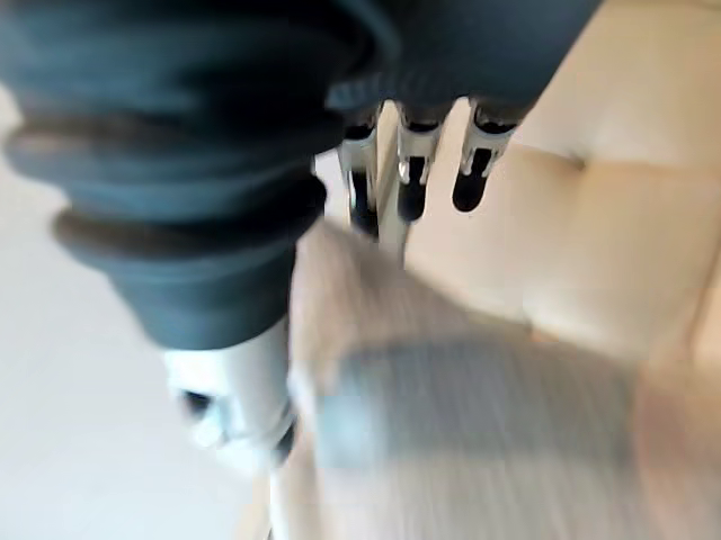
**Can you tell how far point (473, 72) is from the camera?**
About 0.064 m

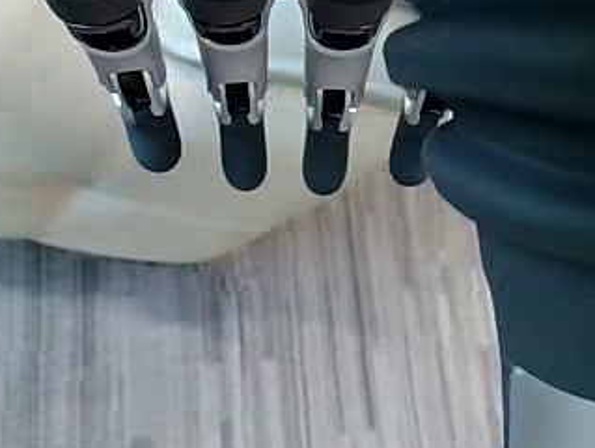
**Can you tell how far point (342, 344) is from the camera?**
About 0.951 m

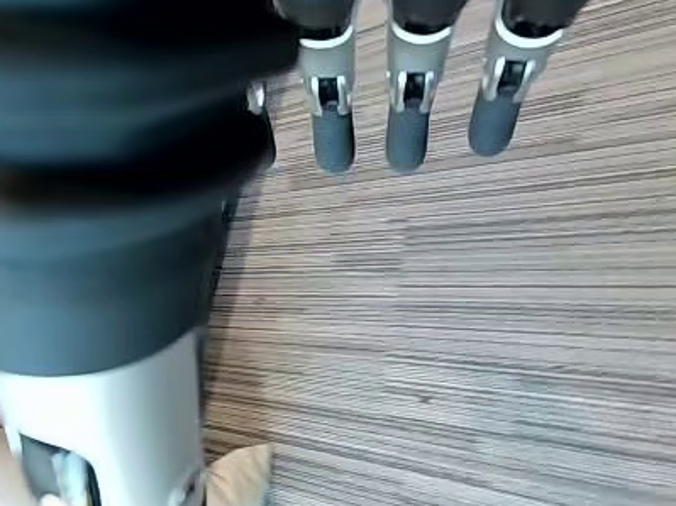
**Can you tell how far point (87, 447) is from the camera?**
About 0.063 m

